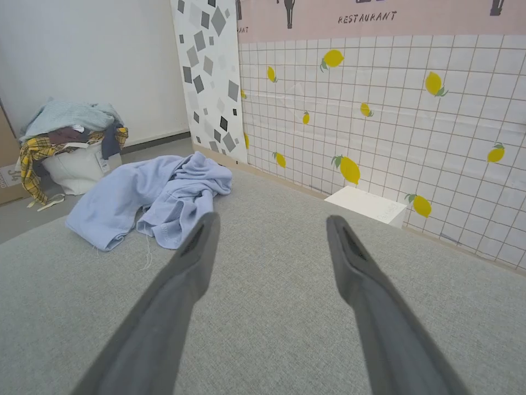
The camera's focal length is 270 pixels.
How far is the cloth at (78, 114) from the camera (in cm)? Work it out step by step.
Actual span ≈ 39.6 cm
Edges: (29, 122), (114, 109)
Apparent span = √((114 − 29)² + (122 − 109)²) = 86 px
Depth = focal length × actual span / apparent span = 270 × 39.6 / 86 = 124.3 cm
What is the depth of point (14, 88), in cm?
134.5
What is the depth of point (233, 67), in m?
1.197
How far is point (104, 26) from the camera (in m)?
1.525
